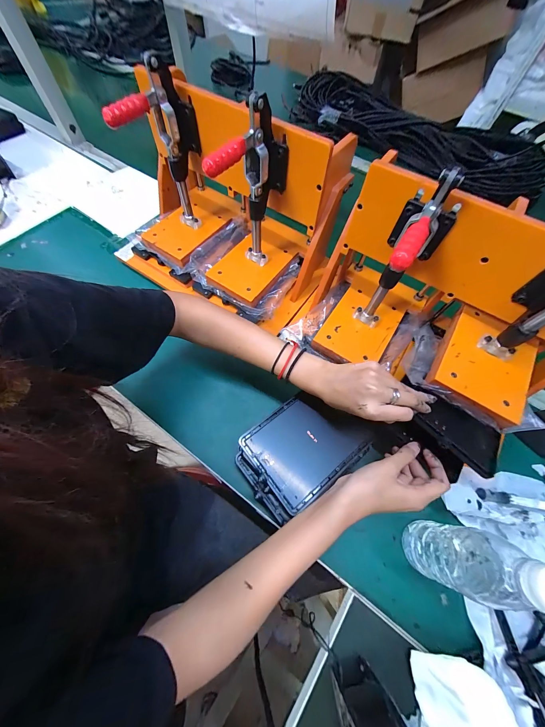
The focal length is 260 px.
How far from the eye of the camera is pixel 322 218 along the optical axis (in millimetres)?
392

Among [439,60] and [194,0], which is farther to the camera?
[439,60]

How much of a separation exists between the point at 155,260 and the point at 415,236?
1.490ft

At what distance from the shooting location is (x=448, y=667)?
0.903 feet

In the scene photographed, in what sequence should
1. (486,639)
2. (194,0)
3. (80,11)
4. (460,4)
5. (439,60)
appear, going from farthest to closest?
(439,60) → (460,4) → (80,11) → (194,0) → (486,639)

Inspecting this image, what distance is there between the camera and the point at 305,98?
86.1cm

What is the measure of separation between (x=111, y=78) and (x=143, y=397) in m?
1.43

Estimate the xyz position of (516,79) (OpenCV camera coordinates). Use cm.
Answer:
(130.5, -152.1, 139.3)

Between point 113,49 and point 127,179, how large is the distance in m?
0.83

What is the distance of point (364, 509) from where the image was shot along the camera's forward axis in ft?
0.92

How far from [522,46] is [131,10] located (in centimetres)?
186.0

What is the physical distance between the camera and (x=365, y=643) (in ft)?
0.98

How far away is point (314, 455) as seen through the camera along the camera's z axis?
1.159 ft

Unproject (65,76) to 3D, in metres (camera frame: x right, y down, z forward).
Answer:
(-0.888, -1.231, 1.114)

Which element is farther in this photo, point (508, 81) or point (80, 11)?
point (508, 81)

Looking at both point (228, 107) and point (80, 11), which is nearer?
point (228, 107)

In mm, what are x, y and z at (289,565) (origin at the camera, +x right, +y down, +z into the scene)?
(18, 209, 269)

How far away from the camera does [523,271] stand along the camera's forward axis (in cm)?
28.5

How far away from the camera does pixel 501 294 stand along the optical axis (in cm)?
31.5

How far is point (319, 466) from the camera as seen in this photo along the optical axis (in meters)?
0.35

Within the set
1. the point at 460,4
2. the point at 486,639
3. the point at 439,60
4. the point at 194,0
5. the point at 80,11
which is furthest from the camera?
the point at 439,60

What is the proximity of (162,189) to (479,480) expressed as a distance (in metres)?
0.77

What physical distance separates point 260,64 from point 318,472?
1.59 metres
